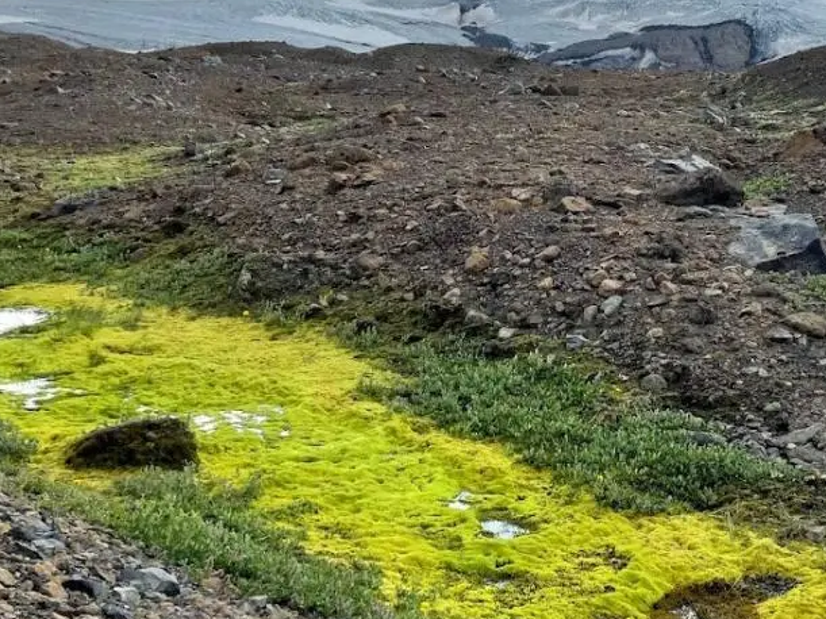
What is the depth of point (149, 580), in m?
5.020
